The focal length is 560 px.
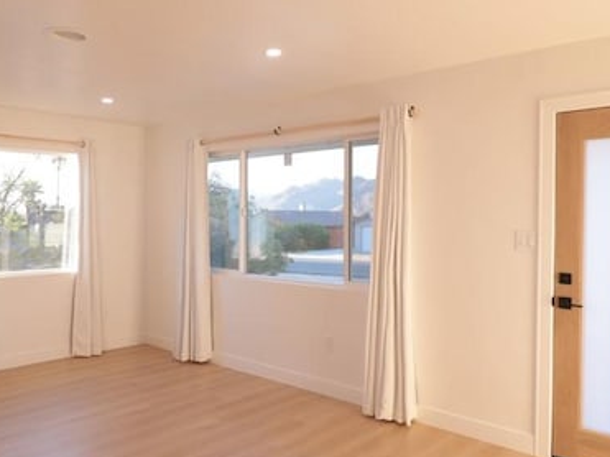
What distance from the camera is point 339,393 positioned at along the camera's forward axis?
451 cm

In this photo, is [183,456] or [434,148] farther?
[434,148]

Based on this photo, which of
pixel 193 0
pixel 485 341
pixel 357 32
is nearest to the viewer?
pixel 193 0

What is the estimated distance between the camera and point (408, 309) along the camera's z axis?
3977mm

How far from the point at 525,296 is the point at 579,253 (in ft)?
1.37

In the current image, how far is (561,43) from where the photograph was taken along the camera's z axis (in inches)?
133

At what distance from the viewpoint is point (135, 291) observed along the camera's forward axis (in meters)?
6.27

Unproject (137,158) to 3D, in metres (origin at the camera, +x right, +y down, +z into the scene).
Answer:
(-1.91, -0.79, 6.25)

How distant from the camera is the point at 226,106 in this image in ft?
17.4

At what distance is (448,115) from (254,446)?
2.57 m

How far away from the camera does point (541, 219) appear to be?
3.47 meters

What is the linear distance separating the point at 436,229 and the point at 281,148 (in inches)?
70.1

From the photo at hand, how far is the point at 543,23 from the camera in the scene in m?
3.06

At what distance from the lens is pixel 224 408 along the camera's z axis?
4224 millimetres

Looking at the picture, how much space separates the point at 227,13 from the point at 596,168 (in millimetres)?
2258

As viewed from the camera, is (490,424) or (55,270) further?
(55,270)

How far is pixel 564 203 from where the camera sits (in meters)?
3.40

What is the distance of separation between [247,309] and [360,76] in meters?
2.42

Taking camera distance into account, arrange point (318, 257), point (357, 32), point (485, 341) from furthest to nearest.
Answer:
1. point (318, 257)
2. point (485, 341)
3. point (357, 32)

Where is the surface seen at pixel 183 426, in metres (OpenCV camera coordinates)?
(-0.86, 1.39, 3.83)

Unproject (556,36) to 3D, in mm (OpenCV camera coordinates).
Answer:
(1435, -1095, 3272)

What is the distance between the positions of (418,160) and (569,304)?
1393mm

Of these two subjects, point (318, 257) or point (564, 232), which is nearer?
point (564, 232)
